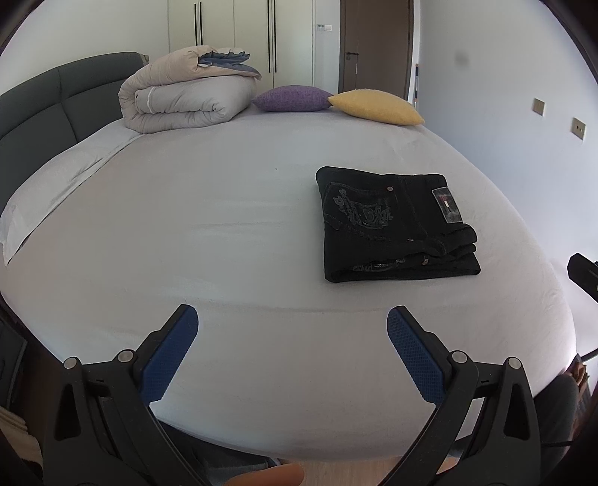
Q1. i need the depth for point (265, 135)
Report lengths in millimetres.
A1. 744 millimetres

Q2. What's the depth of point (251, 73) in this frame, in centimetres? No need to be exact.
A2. 113 centimetres

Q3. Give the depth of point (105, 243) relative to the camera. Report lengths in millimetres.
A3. 359 millimetres

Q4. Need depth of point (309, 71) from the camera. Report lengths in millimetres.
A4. 2191 millimetres

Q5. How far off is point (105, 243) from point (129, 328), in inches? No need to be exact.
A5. 9 inches

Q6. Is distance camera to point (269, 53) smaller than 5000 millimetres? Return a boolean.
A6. true

